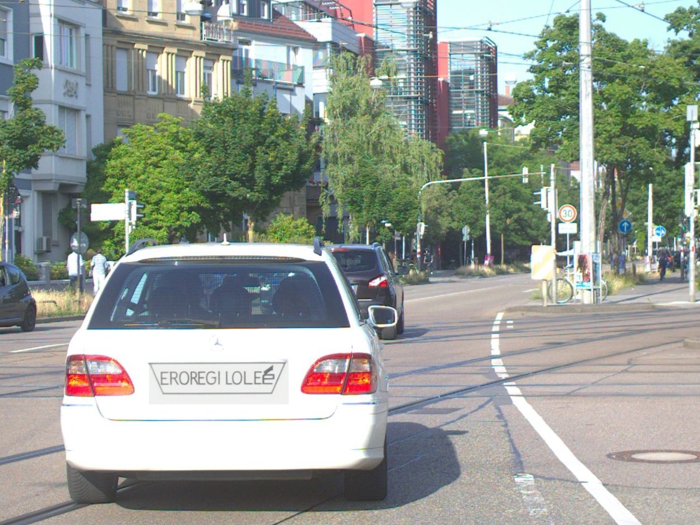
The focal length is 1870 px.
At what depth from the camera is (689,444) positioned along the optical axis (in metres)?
13.7

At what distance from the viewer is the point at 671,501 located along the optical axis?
1086 cm

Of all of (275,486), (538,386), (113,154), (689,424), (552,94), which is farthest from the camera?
(113,154)

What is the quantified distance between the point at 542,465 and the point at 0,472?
141 inches

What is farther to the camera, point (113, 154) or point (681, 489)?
point (113, 154)

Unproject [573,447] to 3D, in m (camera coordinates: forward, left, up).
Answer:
(13.62, -1.62, -1.34)

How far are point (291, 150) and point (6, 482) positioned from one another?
53.5 metres

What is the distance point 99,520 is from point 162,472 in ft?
3.55

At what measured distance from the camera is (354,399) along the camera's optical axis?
9.23 meters

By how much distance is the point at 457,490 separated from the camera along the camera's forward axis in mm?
11236

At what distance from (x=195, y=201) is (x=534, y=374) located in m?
50.1

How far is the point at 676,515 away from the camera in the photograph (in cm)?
1019

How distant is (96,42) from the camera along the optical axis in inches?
2917

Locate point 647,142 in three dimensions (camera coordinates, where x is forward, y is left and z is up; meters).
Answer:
(68.55, -10.89, 4.39)

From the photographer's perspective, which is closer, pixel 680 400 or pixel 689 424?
pixel 689 424

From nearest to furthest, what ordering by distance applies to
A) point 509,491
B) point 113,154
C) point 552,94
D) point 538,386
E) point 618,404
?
1. point 509,491
2. point 618,404
3. point 538,386
4. point 552,94
5. point 113,154

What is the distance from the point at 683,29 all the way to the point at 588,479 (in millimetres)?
68029

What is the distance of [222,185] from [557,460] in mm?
53736

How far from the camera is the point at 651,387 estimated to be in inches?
761

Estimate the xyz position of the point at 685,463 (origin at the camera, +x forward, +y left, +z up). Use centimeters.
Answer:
(1262, -226, -134)

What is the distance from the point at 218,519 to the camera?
1010 centimetres

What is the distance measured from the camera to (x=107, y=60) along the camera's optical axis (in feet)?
255

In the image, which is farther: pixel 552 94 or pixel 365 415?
pixel 552 94
